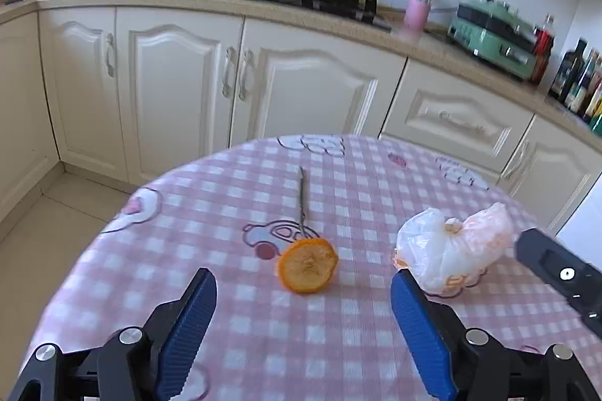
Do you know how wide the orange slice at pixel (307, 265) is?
0.042 meters

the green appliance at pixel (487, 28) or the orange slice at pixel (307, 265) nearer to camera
The orange slice

